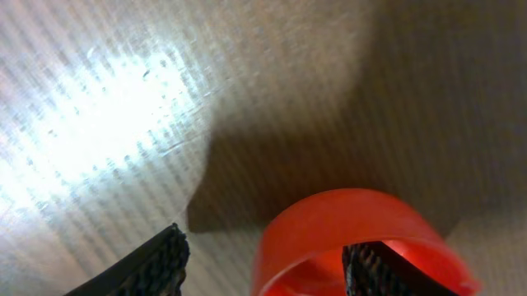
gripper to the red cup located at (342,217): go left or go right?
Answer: Right
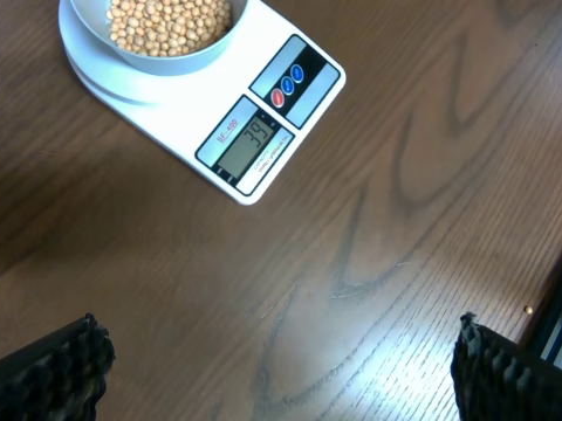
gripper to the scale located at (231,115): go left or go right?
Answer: Left
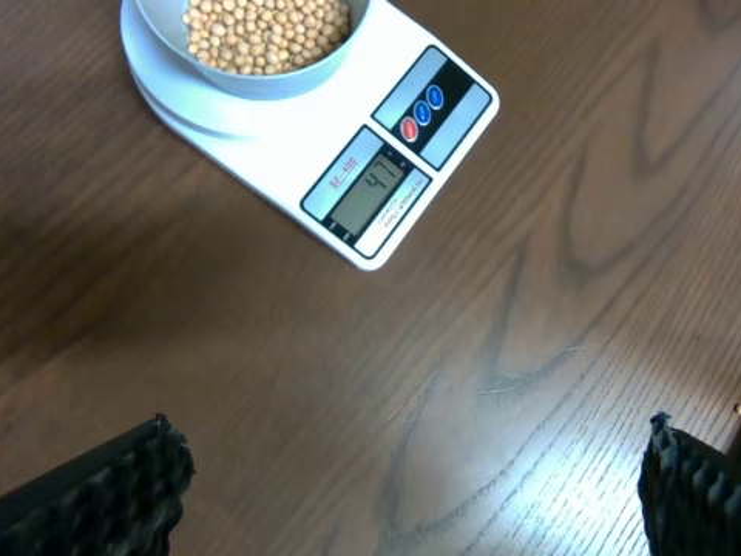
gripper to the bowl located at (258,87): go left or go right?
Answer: Left
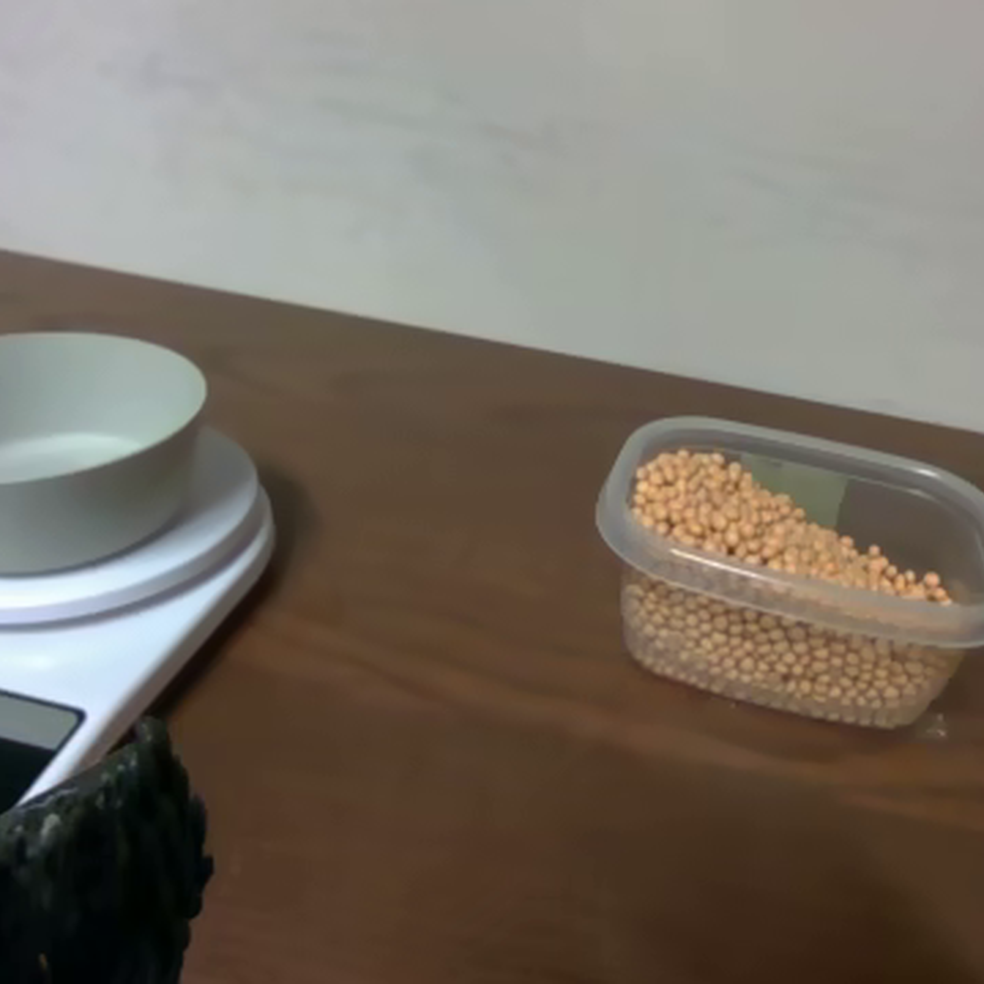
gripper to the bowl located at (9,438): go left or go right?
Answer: Left
